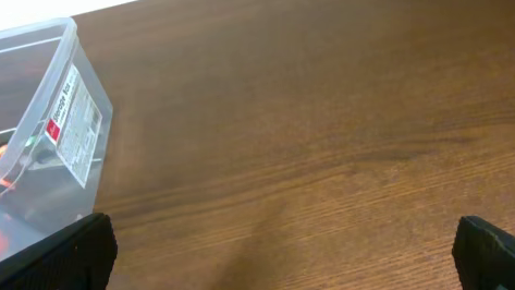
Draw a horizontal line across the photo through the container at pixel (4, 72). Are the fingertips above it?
no
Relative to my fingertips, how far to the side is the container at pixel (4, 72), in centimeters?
26.9 cm left
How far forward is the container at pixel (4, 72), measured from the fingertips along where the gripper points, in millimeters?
245 mm
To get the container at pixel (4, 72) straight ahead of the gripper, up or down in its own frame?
down
